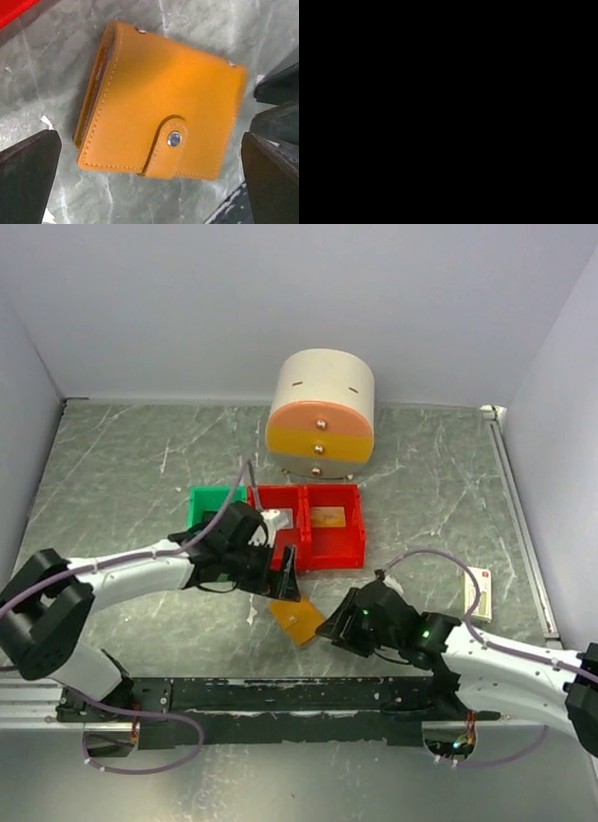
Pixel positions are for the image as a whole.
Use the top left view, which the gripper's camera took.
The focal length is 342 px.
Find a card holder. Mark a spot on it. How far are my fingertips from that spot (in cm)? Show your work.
Where the fingertips would meet: at (165, 142), depth: about 14.9 cm
Card holder: at (159, 114), depth: about 19.2 cm
Forward = object depth - fingertip depth = 19.2 - 14.9 = 4.3 cm
Right of the fingertips: about -0.3 cm
Down from the fingertips: about -1.0 cm
Straight-line distance = sqrt(forward^2 + right^2 + down^2) = sqrt(4.3^2 + (-0.3)^2 + (-1.0)^2) = 4.4 cm
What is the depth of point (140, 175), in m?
0.196
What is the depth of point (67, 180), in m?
0.196
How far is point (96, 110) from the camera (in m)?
0.172
